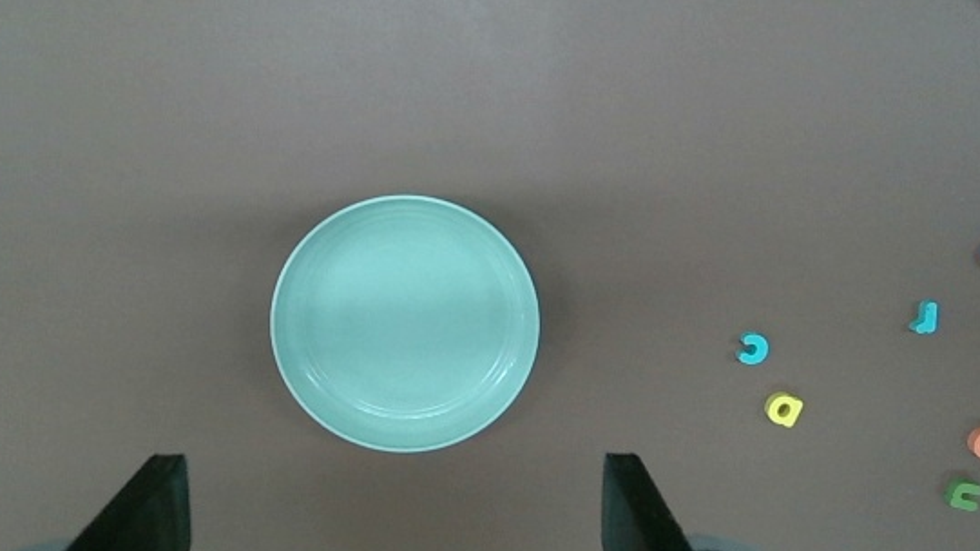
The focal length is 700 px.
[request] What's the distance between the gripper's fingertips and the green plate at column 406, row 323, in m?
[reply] ~0.373 metres
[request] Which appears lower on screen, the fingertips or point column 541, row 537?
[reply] point column 541, row 537
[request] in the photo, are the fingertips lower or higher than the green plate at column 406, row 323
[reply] lower
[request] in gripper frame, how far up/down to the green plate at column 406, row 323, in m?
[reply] down 0.061 metres
